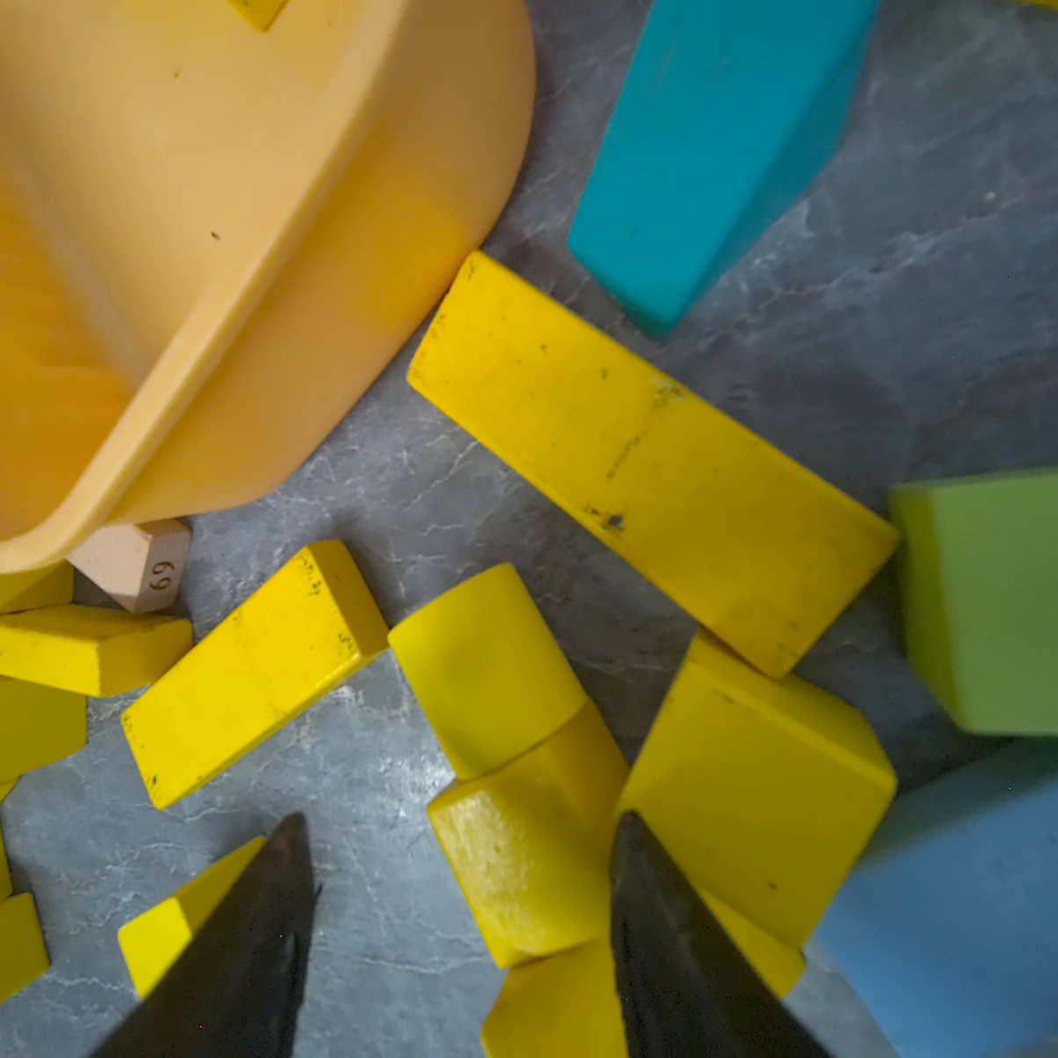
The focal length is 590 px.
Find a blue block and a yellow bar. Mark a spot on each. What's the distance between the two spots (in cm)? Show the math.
Blue block: pixel (724, 134), depth ≈ 9.0 cm
Yellow bar: pixel (306, 629), depth ≈ 14.4 cm
Offset across the image ≈ 11.0 cm
Depth offset = 14.4 - 9.0 = 5.4 cm
Total distance = √(offset across the image² + depth offset²) = √(11.0² + 5.4²) = 12.3 cm
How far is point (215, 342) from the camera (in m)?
0.084
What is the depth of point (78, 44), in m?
0.191
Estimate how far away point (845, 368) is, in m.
0.106
